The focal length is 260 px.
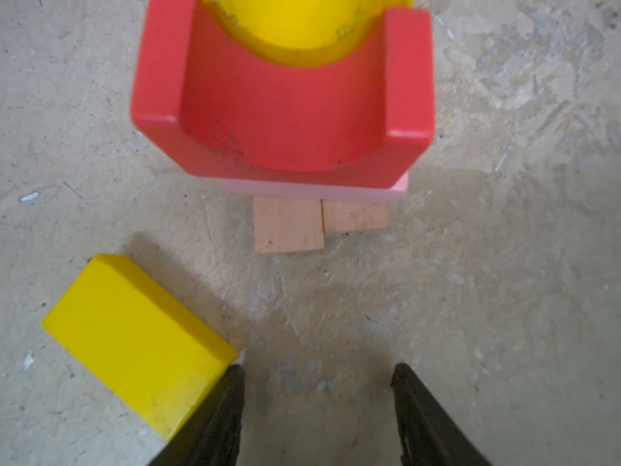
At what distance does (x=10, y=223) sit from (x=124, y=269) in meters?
0.057

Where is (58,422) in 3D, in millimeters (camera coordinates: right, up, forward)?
(-91, -64, 98)

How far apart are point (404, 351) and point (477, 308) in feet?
0.112

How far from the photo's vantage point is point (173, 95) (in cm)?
5.2

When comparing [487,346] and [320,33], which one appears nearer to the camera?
[320,33]

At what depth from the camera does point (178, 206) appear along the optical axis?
0.110 meters

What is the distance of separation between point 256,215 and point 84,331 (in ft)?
0.221

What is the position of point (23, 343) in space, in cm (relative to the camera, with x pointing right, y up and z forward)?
(-10.8, -3.9, 10.1)

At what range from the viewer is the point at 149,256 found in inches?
4.19

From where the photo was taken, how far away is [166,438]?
8.4 centimetres

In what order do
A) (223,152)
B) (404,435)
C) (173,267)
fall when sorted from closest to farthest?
(223,152)
(404,435)
(173,267)

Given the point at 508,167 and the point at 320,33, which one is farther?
the point at 508,167

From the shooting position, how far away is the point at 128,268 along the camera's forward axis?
0.098 m

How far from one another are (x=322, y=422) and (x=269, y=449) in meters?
0.021

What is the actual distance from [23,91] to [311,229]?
138 millimetres

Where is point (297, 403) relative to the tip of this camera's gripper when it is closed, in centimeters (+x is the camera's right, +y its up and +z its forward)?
(-0.6, -1.0, 0.4)

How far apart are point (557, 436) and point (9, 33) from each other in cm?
27.8

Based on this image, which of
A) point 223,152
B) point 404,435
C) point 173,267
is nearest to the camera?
point 223,152

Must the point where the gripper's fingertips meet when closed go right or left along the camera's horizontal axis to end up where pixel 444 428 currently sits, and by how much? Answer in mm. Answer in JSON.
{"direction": "right", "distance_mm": 32}

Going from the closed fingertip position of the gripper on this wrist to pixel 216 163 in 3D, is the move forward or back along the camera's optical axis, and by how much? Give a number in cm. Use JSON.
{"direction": "back", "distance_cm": 2.6}

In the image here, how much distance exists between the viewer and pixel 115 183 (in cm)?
11.1

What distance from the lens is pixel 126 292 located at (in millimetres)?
91

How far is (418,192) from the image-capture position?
11.1 cm

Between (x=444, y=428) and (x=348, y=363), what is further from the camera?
(x=348, y=363)

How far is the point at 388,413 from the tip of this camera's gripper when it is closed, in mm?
32

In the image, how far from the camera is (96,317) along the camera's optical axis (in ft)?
0.296

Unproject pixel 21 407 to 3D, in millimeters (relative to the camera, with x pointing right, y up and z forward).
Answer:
(-105, -59, 98)
